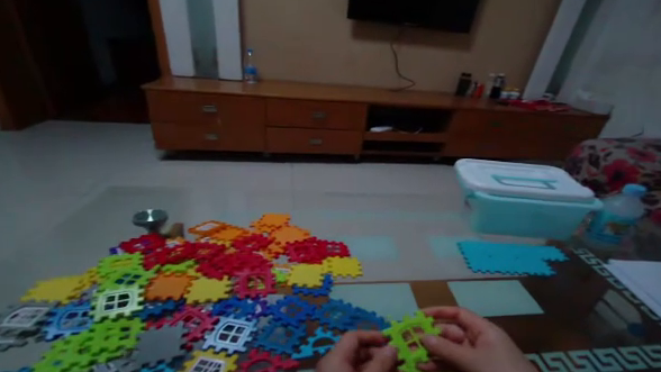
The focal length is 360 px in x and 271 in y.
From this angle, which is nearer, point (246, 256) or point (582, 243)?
point (246, 256)

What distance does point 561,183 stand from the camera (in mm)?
673

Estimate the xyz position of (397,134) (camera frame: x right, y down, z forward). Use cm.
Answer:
(40.7, -41.6, 211.2)

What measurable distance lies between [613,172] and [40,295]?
1454 mm

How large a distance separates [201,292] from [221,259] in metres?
0.07

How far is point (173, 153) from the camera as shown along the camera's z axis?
1.97 metres

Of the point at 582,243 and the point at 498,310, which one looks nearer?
the point at 498,310

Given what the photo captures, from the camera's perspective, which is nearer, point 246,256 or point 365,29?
point 246,256

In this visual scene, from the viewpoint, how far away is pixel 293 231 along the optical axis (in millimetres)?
630

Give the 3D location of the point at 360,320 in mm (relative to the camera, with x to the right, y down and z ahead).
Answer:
(40, 226, 456)

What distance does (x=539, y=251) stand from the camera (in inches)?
24.67

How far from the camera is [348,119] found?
6.237 feet

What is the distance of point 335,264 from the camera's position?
56.5 centimetres

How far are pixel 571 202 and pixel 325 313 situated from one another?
0.51m

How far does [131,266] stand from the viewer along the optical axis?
53.8 cm

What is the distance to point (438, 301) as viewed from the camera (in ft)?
1.65

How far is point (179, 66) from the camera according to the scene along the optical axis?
196.4cm

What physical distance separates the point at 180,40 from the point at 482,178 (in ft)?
6.15

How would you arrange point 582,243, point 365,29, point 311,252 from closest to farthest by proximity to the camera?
point 311,252 < point 582,243 < point 365,29

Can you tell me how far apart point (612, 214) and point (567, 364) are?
374mm

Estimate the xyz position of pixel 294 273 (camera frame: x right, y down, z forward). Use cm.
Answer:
(-5.0, 17.1, 54.1)

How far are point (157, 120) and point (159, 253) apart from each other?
1.46m

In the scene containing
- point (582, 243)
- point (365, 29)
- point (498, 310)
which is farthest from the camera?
point (365, 29)
